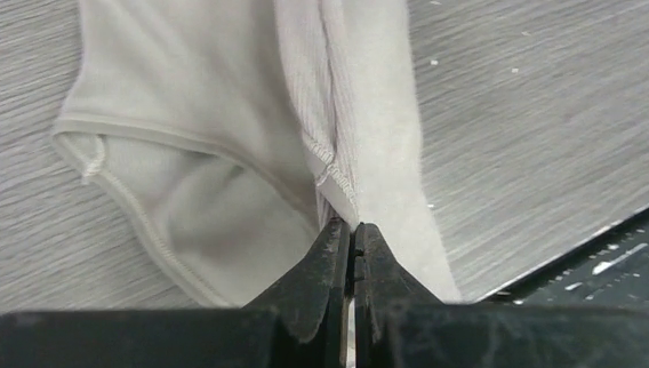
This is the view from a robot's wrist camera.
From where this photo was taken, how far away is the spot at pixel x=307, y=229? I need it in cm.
24.3
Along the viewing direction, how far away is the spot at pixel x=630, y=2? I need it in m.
0.290
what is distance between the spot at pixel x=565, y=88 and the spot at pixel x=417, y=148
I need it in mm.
101
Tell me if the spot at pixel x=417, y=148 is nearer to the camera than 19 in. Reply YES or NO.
YES.
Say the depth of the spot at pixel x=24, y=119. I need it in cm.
22.5
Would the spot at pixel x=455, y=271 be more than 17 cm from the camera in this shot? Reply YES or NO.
YES.
